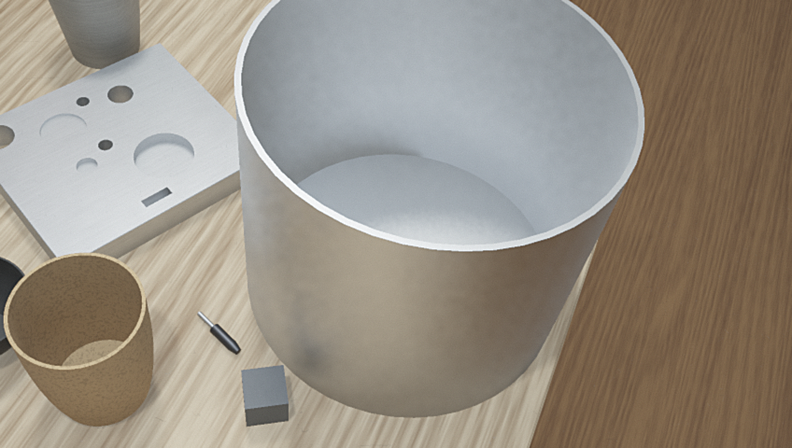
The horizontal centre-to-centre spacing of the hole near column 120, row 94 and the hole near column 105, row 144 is 5.9 cm.
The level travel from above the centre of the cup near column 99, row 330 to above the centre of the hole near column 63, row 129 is 22.8 cm.
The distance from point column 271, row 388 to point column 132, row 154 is 24.6 cm.
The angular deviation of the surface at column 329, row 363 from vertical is 0°.
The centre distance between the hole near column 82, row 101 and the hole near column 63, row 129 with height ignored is 3.5 cm.
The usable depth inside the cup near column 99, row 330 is 9.9 cm.
